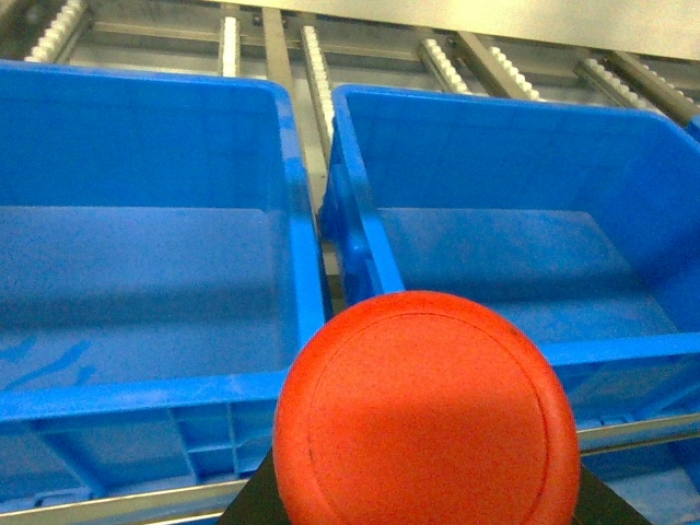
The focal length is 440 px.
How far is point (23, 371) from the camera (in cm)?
36.3
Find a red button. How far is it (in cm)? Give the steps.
Position in the image: (427, 411)
Endpoints: (277, 407), (570, 407)
Span in the image = 570 − 277 = 293 px
Physical span ≈ 4.3 cm
Distance from the camera = focal length × physical span / span in the image = 440 × 4.3 / 293 = 6.5 cm
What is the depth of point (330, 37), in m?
1.013
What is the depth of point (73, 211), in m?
0.472
